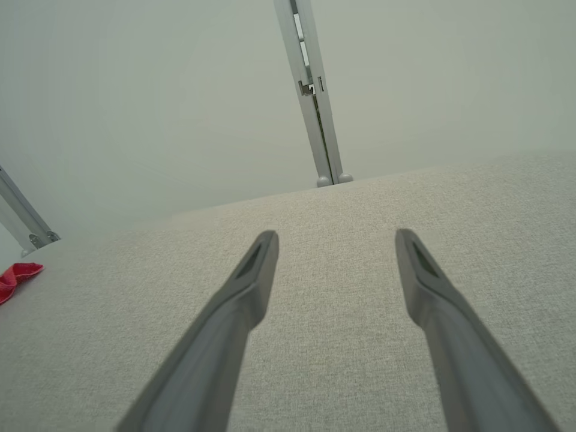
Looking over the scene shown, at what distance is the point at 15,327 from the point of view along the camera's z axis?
39.3cm

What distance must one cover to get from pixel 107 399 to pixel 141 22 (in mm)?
786

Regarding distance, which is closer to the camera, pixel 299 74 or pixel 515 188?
pixel 515 188

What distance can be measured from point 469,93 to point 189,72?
27.02 inches

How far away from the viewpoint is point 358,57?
0.674 m

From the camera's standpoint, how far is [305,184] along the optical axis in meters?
0.871

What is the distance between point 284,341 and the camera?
0.833ft

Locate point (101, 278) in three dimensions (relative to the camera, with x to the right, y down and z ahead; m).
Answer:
(-0.250, 0.085, 0.430)

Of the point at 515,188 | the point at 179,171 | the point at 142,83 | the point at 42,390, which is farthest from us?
the point at 179,171

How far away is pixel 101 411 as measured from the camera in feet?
0.844

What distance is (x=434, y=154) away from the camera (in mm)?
752

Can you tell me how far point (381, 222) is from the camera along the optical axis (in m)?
0.353

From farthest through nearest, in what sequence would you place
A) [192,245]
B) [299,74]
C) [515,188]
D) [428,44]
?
[299,74]
[428,44]
[192,245]
[515,188]

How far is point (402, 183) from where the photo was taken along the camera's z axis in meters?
0.437

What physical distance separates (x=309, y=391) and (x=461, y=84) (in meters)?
0.736

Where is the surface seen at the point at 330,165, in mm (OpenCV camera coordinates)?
(122, -141, 834)

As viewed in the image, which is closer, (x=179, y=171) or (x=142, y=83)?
(x=142, y=83)

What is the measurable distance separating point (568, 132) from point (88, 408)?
3.351 feet

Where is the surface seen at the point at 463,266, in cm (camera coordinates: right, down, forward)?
(16.4, 4.8, 26.0)

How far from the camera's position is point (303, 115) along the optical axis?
773 millimetres

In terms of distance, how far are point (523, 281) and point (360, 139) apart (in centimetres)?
60.2

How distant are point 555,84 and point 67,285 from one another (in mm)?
1023

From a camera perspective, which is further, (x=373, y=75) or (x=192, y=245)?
(x=373, y=75)
